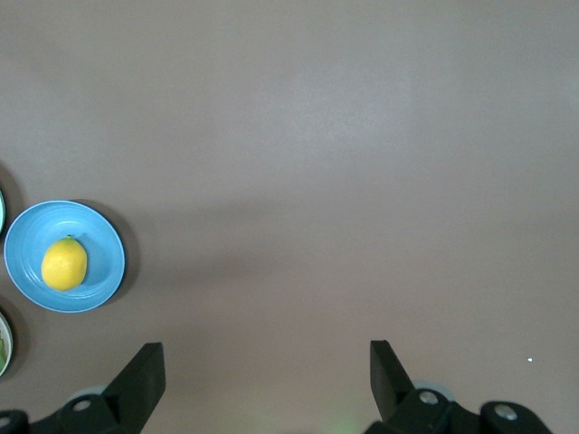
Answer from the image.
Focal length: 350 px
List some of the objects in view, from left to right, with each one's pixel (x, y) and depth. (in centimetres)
blue plate: [27, 239]; 60.4 cm
yellow lemon: [64, 262]; 56.2 cm

